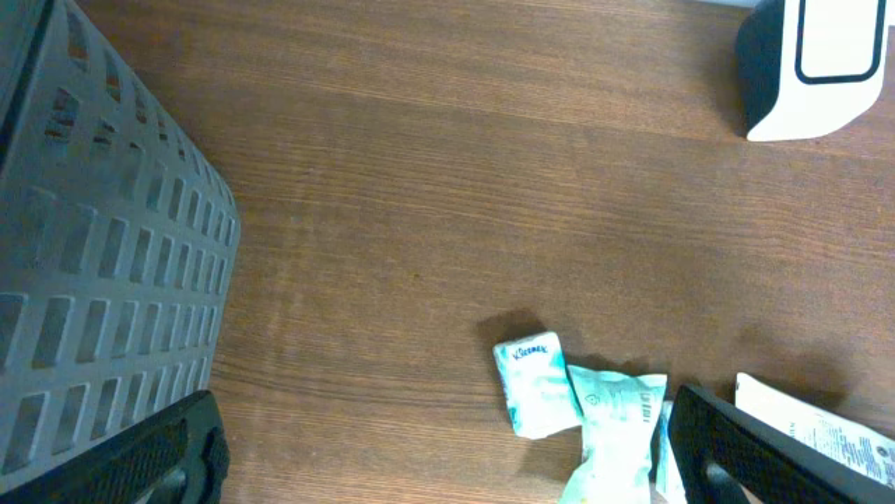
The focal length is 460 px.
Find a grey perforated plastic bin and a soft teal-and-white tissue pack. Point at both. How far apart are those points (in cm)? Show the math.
Grey perforated plastic bin: pixel (119, 224), depth ≈ 21.4 cm
Soft teal-and-white tissue pack: pixel (541, 406), depth ≈ 35.2 cm
Difference across the image ≈ 26.4 cm
Depth difference = 35.2 − 21.4 = 13.8 cm
Distance = √(difference across the image² + depth difference²) = √(26.4² + 13.8²) = 29.8 cm
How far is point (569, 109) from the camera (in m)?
0.432
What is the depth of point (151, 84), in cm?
42.3
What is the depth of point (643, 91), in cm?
43.8
